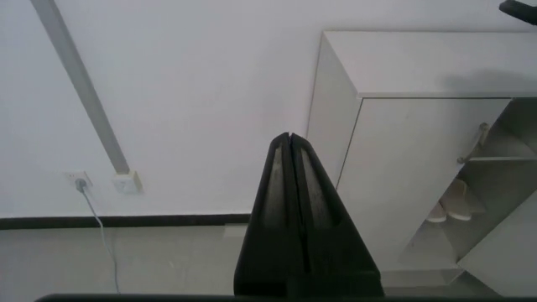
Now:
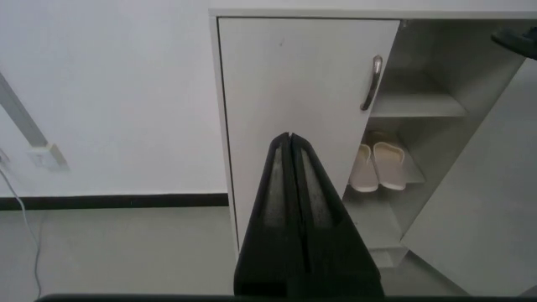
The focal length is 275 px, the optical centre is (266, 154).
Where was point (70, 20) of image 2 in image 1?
[177, 70]
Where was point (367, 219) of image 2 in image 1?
[422, 240]
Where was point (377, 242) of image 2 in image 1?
[432, 264]
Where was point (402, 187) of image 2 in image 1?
[469, 218]
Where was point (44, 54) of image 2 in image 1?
[147, 97]
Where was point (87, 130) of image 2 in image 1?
[170, 160]
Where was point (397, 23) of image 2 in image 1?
[509, 100]
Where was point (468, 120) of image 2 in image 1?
out of view
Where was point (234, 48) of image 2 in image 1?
[371, 122]
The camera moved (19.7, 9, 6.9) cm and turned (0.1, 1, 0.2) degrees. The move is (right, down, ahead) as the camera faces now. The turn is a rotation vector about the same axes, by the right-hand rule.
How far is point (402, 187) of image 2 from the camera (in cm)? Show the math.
Same point in image 1: (469, 218)
Lens distortion: small
Corrected for the turn = (469, 218) rotated by (-0.1, -1, -0.2) degrees = (462, 217)
Shift in x = 462 - 402 = 60 px
Pixels from centre = 462 - 266 = 196 px
Depth = (focal length * move right - pixels from centre * move ahead) / shift = (275 * 19.7 - 196 * 6.9) / 60 = (5417.5 - 1352.4) / 60 = 4065.1 / 60 = 67.8 cm
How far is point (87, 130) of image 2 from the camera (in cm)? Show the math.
Same point in image 1: (170, 160)
Lens distortion: small
Corrected for the turn = (170, 160) rotated by (-0.1, -1, -0.2) degrees = (165, 161)
Shift in x = 165 - 87 = 78 px
Pixels from centre = 165 - 266 = -101 px
Depth = (focal length * move right - pixels from centre * move ahead) / shift = (275 * 19.7 - (-101) * 6.9) / 78 = (5417.5 - (-696.9)) / 78 = 6114.4 / 78 = 78.4 cm
